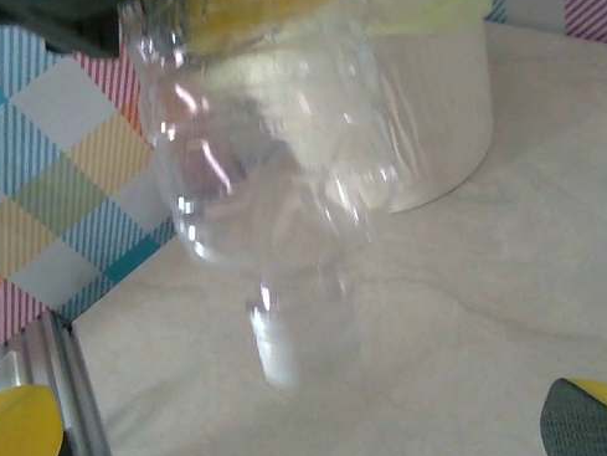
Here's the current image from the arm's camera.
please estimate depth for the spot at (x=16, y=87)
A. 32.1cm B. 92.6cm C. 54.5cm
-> C. 54.5cm
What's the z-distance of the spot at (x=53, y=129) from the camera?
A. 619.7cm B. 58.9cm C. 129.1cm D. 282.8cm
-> B. 58.9cm
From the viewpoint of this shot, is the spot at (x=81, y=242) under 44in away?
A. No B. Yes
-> B. Yes
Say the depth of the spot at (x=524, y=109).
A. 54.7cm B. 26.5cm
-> A. 54.7cm
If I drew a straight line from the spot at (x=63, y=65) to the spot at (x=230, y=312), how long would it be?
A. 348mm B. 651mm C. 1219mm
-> A. 348mm
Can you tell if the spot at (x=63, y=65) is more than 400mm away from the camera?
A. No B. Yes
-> B. Yes
